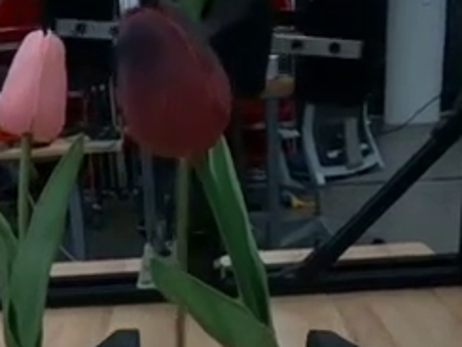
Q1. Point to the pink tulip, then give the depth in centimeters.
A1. (x=35, y=84), 25.0 centimetres

